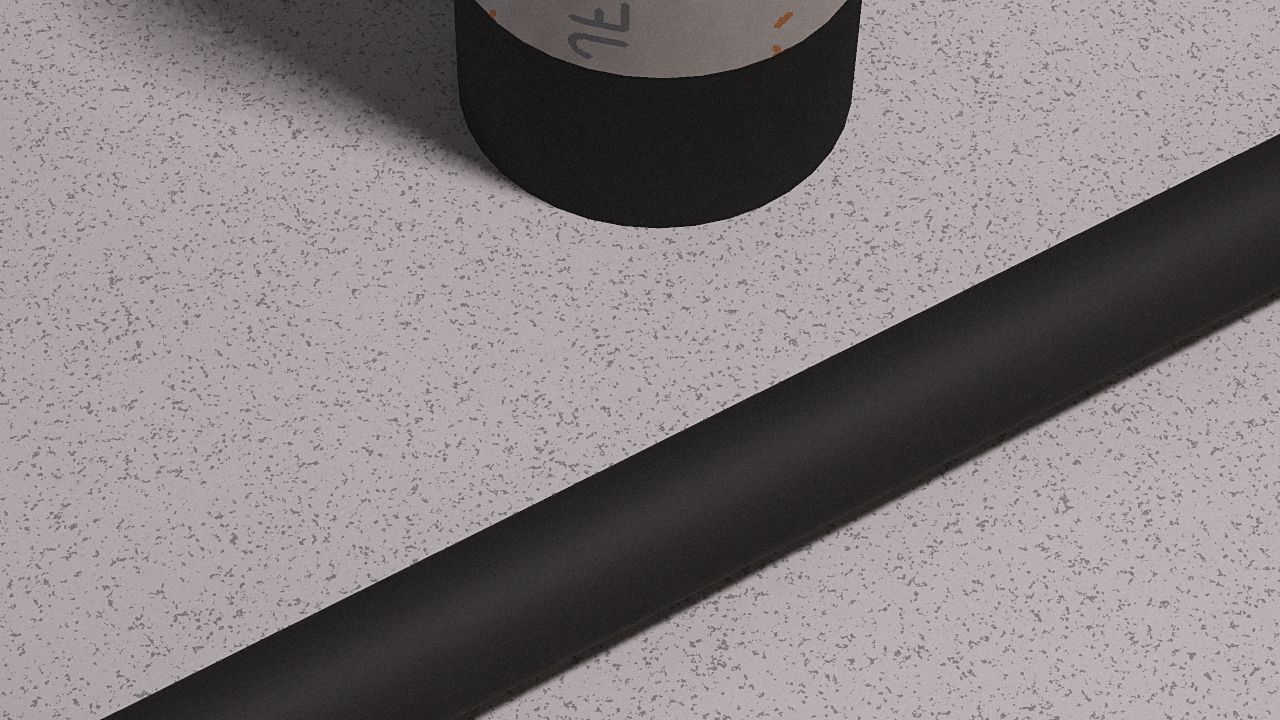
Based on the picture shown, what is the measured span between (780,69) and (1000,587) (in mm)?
99

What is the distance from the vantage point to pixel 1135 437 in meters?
0.50

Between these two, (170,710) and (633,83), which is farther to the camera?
(633,83)

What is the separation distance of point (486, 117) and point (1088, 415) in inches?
4.85

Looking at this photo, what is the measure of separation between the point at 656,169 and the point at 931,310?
0.197 feet

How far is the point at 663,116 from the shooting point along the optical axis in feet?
1.66

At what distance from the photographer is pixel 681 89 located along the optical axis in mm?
500

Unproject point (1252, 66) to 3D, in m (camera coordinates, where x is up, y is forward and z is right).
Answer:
(0.057, 0.557, 0.119)

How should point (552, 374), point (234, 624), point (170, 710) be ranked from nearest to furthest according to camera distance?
point (170, 710)
point (234, 624)
point (552, 374)

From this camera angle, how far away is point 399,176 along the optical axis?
536mm

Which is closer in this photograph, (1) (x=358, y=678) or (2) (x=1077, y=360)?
(1) (x=358, y=678)

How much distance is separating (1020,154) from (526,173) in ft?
0.31

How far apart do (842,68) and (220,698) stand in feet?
0.56

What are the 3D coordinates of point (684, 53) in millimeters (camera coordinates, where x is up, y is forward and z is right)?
(53, 493, 8)

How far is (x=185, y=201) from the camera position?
531 mm

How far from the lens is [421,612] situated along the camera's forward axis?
1.463ft

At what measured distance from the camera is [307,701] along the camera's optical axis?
43.7 cm

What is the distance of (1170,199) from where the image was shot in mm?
503

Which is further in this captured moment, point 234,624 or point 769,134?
point 769,134

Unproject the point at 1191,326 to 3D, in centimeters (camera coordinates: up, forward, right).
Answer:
(0.6, 50.0, 9.6)

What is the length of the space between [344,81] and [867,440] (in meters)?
0.14

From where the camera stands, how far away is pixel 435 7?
56.3 centimetres

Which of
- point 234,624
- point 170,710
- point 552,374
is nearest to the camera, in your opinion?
point 170,710
